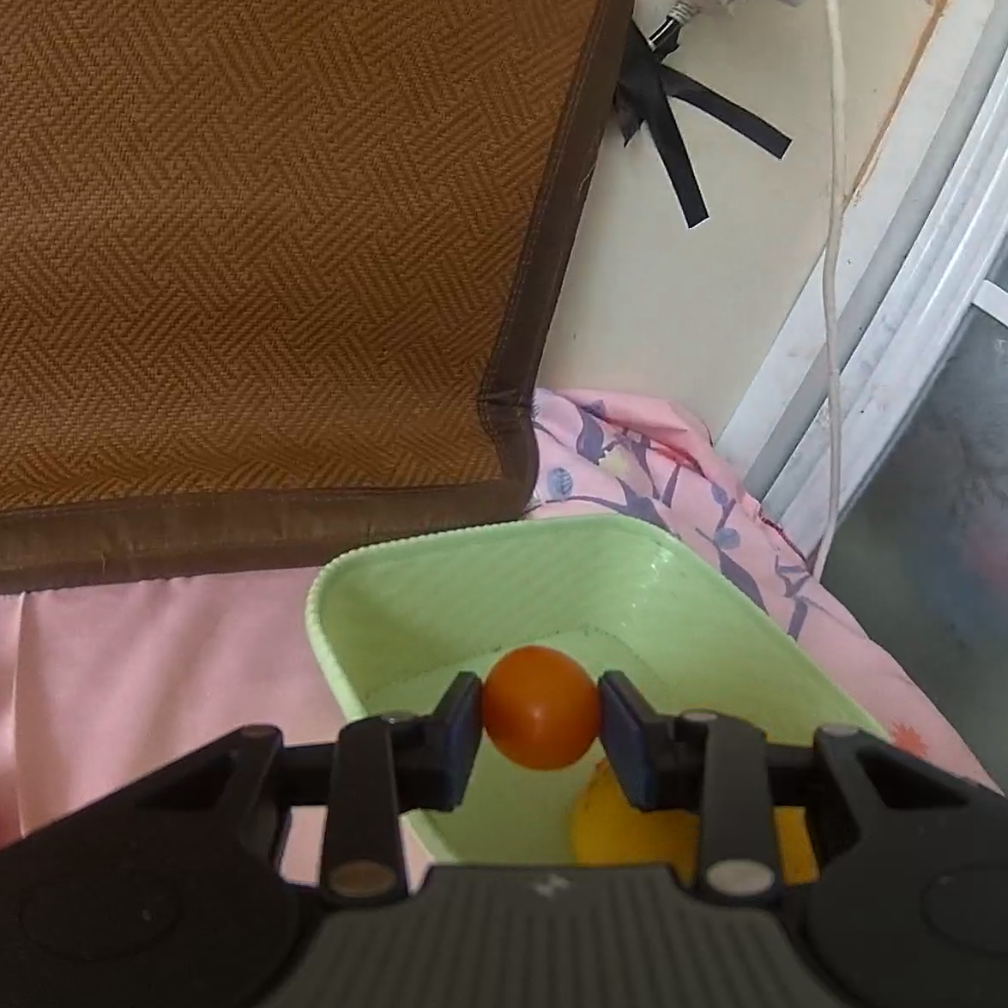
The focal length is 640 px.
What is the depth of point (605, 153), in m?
0.311
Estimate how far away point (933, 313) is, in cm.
39.7
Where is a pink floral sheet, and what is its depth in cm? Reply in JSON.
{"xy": [88, 685], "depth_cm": 16.5}
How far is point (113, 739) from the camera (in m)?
0.155
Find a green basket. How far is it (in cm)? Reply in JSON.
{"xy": [398, 616], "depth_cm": 21.2}
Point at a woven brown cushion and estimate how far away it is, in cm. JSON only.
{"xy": [208, 240], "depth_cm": 22.0}
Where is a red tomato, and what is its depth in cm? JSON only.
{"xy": [541, 709], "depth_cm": 13.8}
